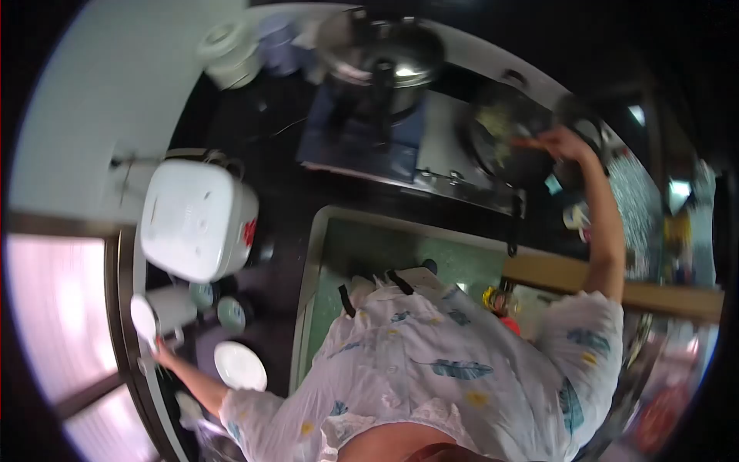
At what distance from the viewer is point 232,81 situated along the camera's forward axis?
0.641m

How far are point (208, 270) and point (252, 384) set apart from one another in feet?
1.460

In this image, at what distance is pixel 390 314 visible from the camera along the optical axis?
40.0 cm

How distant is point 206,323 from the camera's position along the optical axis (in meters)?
0.734

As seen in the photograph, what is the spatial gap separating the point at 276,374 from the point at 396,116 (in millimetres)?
878

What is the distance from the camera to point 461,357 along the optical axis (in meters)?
0.222

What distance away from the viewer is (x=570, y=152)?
1.113 ft

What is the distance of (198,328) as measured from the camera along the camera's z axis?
768mm

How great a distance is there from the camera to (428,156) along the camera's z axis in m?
0.734

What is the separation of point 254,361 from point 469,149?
100.9 centimetres

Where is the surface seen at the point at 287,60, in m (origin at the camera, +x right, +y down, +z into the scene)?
(-0.287, -0.577, 0.618)

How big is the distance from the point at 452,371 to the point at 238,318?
2.072 ft

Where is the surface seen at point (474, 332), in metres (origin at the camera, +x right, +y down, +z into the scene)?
(0.128, 0.127, 0.253)

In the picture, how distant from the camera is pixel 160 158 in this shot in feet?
1.864

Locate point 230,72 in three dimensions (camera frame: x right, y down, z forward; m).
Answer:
(-0.512, -0.570, 0.601)

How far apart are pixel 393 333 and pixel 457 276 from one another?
1423 millimetres

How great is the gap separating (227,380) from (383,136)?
0.898 metres

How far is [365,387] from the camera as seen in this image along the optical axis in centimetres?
23.2
